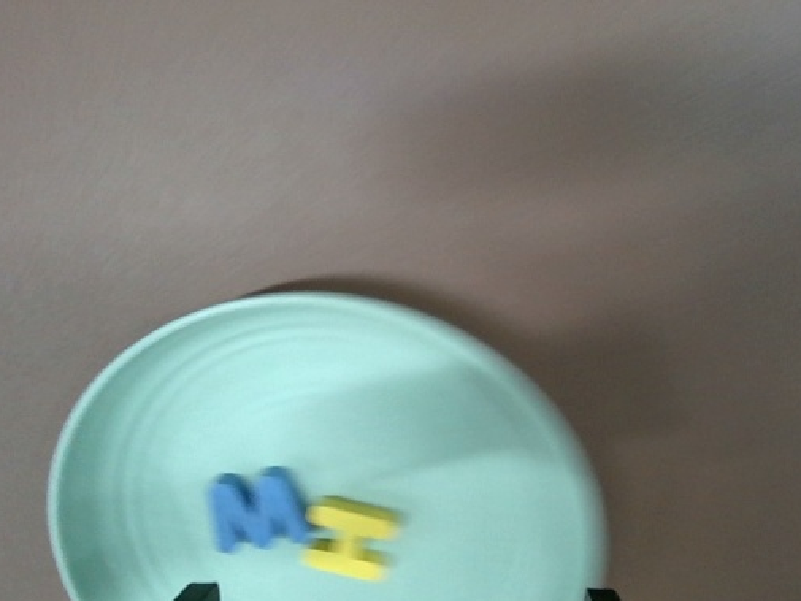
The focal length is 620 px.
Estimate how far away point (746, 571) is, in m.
0.252
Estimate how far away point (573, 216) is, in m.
0.206
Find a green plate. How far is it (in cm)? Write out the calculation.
Pixel: (454, 398)
Edge pixels: (48, 525), (605, 525)
Apparent span = 605 - 48 = 557 px
Physical span ≈ 21.1 cm
Distance = focal length × physical span / apparent span = 620 × 21.1 / 557 = 23.5 cm
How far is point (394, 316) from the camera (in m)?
0.193
